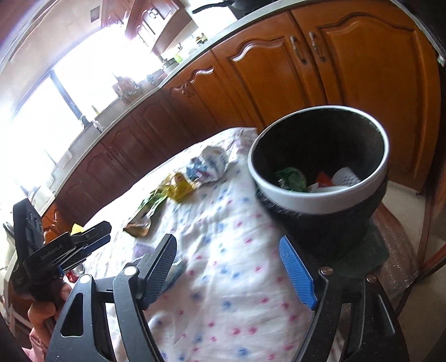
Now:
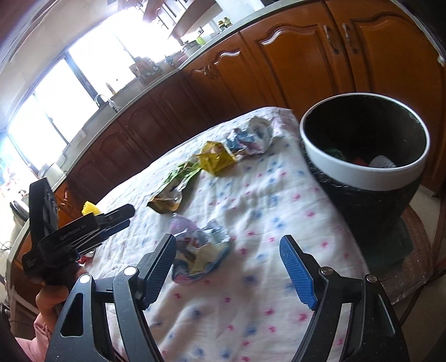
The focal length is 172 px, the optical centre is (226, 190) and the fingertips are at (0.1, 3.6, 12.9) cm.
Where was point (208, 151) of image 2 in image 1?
[169, 182]
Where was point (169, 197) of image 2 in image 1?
[140, 223]
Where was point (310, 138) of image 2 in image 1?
[260, 162]
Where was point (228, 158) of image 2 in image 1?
[187, 186]
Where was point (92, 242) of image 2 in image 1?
[72, 260]
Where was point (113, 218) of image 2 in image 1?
[89, 236]
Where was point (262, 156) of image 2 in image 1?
[216, 183]
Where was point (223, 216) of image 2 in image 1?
[180, 241]
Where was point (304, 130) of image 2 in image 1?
[252, 157]
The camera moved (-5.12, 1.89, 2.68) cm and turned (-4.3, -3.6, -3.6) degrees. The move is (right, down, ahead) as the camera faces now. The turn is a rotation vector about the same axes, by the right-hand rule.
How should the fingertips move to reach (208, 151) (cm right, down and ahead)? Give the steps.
Same point in image 1: (169, 182)
Lens distortion: small
Corrected for the turn = (169, 182) rotated by (4.3, 3.6, 3.6) degrees = (181, 166)
Disparity in x = 181 − 208 = -27 px
Pixels from centre = 181 − 226 = -45 px
Depth = (focal length × move right − pixels from centre × move ahead) ÷ disparity = (172 × (-5.12) − (-45) × 2.68) ÷ (-27) = (-880.64 − (-120.6)) ÷ (-27) = -760.04 ÷ (-27) = 28.1 cm
Right of the camera = (x − centre x) × depth ÷ focal length = (208 − 226) × 28.1 ÷ 172 = -2.9 cm
Down from the camera = (y − centre y) × depth ÷ focal length = (151 − 190) × 28.1 ÷ 172 = -6.4 cm
From the fingertips = (right, down, depth) − fingertips = (-2.9, -6.4, 28.1) − (0.1, 3.6, 12.9) = (-3.0, -10.0, 15.2) cm
Between the fingers? no
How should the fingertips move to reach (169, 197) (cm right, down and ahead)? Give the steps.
Same point in image 1: (140, 223)
Lens distortion: too large to triangulate
Estimated depth ≈ 29.0 cm
Right of the camera ≈ -10.1 cm
Down from the camera ≈ 1.1 cm
From the fingertips = (right, down, depth) − fingertips = (-10.1, 1.1, 29.0) − (0.1, 3.6, 12.9) = (-10.2, -2.5, 16.1) cm
Between the fingers? no
